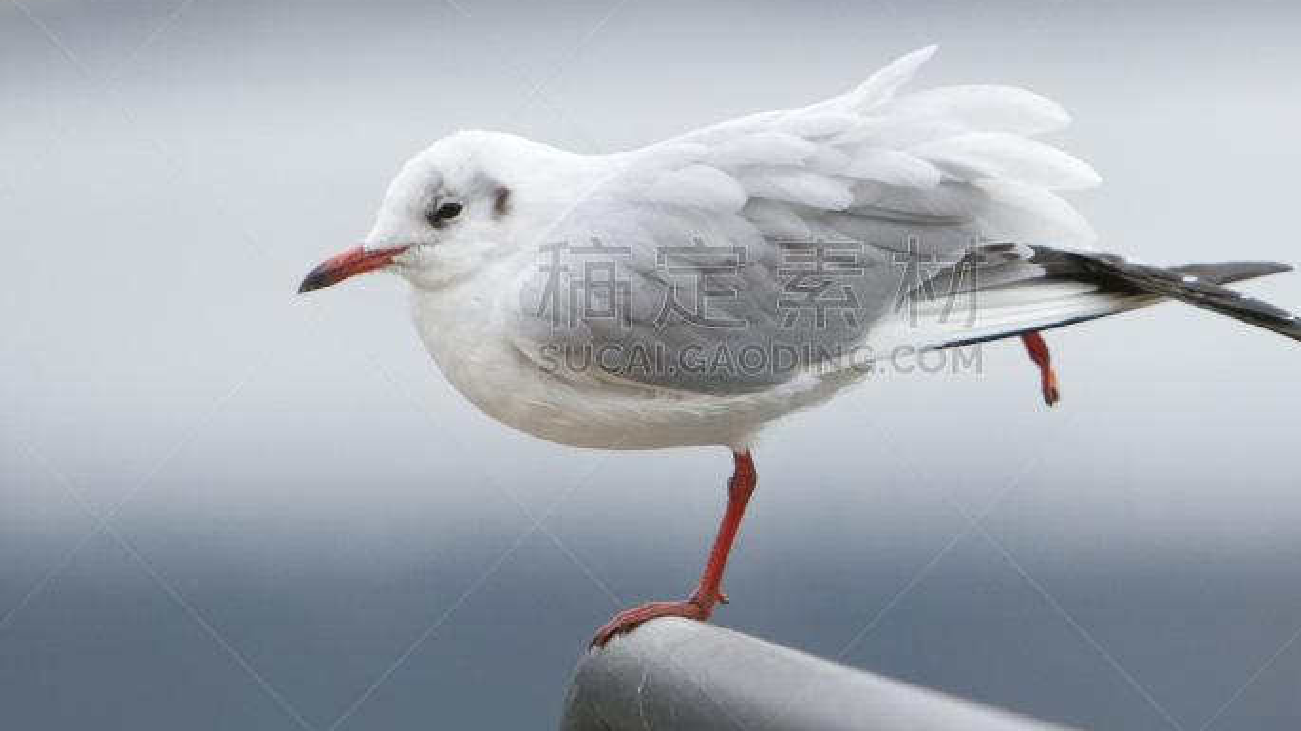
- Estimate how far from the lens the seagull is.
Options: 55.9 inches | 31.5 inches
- 31.5 inches
